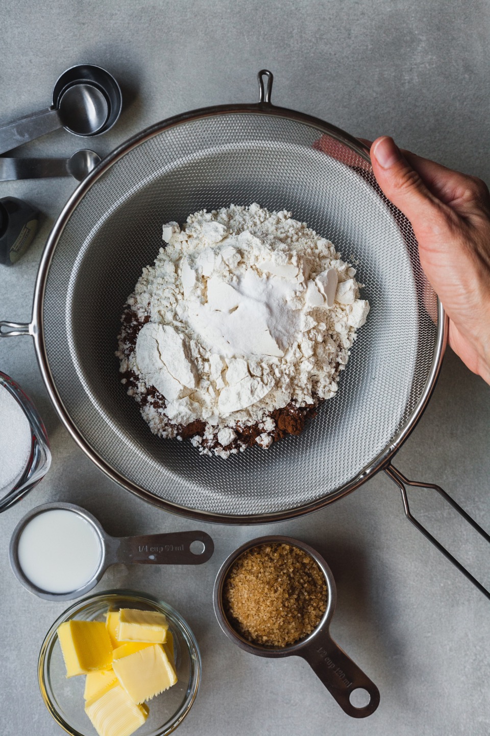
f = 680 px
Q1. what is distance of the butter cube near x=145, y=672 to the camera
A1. 41.2 cm.

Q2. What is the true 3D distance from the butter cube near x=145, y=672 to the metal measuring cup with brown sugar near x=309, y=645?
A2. 10.0 cm.

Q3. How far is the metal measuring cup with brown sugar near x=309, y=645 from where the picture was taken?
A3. 41.8 cm.

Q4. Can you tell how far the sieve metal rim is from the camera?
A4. 37.6 cm.

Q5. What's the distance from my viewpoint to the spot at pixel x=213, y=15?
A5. 43.2 cm.

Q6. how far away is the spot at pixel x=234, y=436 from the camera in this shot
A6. 40.8 cm.

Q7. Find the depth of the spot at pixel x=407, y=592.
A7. 45.2 cm.

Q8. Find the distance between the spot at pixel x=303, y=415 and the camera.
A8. 41.3 cm.

